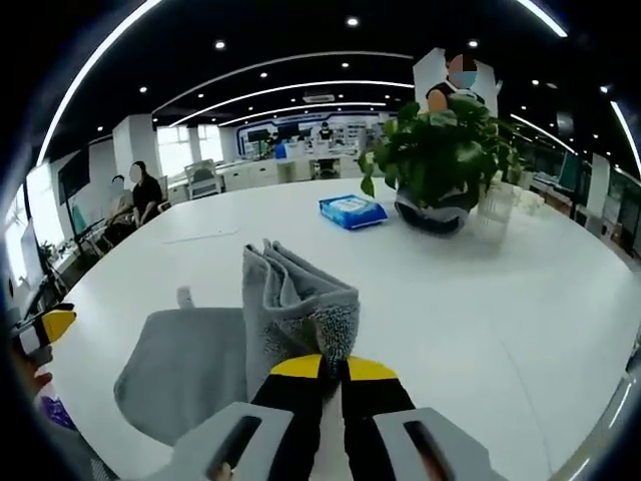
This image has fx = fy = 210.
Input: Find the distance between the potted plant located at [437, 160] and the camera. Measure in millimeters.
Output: 311 mm, roughly.
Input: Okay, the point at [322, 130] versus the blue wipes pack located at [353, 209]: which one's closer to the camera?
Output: The blue wipes pack located at [353, 209] is nearer.
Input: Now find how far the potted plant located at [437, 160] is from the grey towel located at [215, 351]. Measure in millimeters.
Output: ~441 mm
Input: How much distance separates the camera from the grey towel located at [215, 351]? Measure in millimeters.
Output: The depth is 206 mm.
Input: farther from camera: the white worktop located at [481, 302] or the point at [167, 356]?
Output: Looks like the white worktop located at [481, 302].
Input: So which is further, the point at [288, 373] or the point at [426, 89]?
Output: The point at [426, 89] is deeper.
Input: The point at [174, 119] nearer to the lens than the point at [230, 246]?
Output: No
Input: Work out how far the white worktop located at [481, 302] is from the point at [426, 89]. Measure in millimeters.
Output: It comes to 3949 mm.
